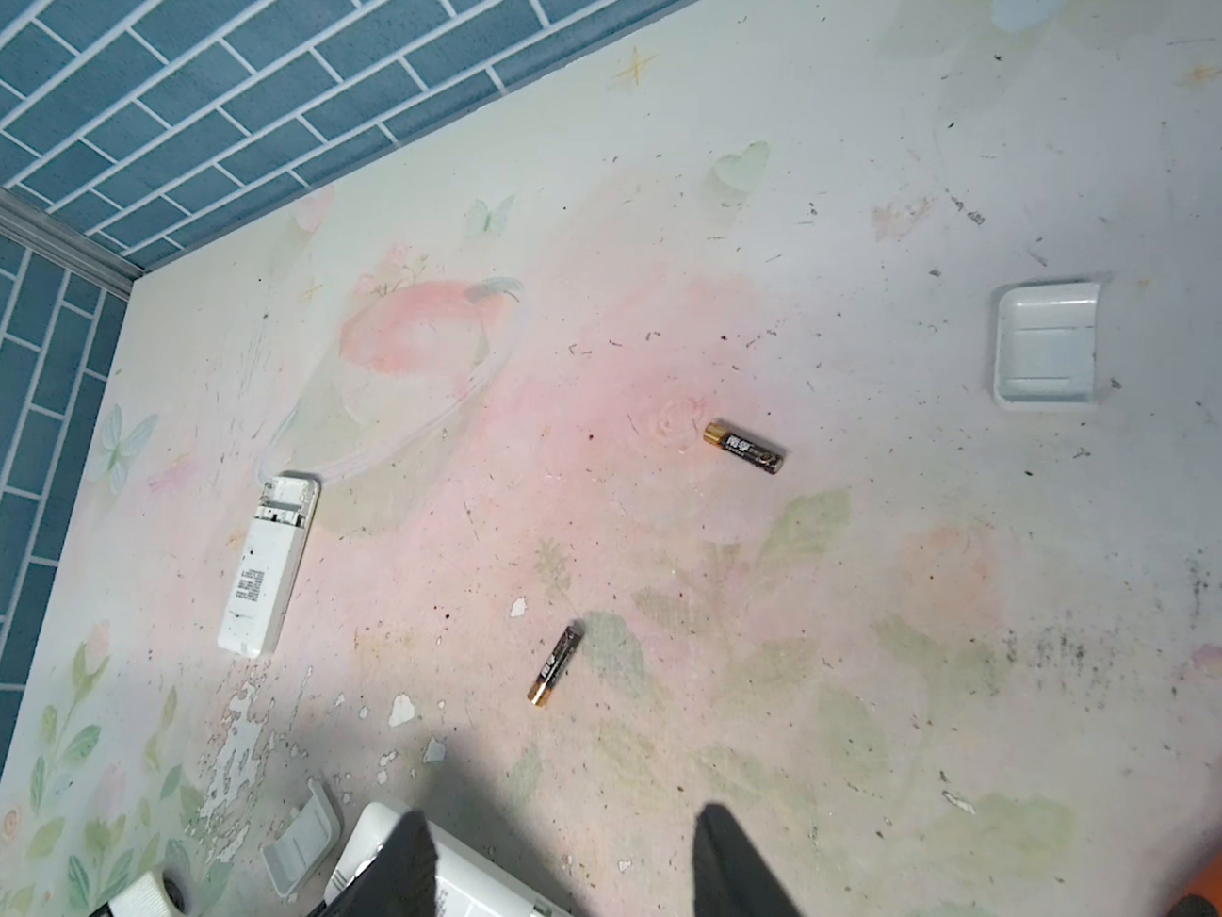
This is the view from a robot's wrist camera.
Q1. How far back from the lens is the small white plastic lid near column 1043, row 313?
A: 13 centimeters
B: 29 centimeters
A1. B

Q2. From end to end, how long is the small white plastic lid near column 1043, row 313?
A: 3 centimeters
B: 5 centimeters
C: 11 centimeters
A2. B

